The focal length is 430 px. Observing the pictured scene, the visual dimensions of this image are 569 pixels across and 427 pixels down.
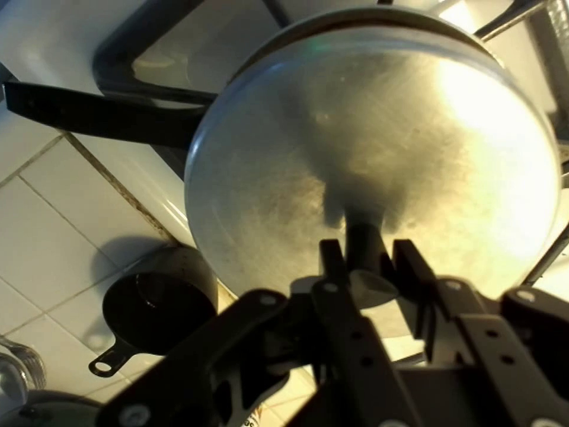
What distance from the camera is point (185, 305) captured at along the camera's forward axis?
0.387 metres

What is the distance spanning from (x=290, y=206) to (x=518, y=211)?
0.089m

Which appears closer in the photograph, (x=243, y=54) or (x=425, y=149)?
(x=425, y=149)

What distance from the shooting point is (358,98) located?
14.7 cm

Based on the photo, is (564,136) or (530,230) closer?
(530,230)

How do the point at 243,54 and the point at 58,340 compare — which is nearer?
the point at 243,54

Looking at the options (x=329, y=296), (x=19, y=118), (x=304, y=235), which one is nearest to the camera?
(x=329, y=296)

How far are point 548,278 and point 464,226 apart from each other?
0.773ft

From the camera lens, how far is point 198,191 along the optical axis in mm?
182

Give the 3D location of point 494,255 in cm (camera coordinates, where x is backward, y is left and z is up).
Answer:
(-18.1, -8.8, -1.8)

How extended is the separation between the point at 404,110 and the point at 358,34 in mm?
30

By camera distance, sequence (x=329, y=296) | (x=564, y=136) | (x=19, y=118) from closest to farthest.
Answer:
1. (x=329, y=296)
2. (x=564, y=136)
3. (x=19, y=118)

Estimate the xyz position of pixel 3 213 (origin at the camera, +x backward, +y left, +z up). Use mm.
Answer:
(-365, 234, 0)

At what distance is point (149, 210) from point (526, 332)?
29.3 centimetres

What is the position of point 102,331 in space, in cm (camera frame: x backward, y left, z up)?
(-43.5, 18.2, -11.8)

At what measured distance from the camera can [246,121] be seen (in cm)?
15.8

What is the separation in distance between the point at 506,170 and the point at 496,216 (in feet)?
0.069

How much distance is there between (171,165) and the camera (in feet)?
1.065

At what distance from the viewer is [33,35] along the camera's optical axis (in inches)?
11.13

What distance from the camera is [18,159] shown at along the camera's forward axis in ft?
1.093

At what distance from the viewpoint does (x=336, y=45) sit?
0.140 m

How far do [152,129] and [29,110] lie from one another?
0.209ft

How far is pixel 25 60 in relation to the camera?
0.292 metres
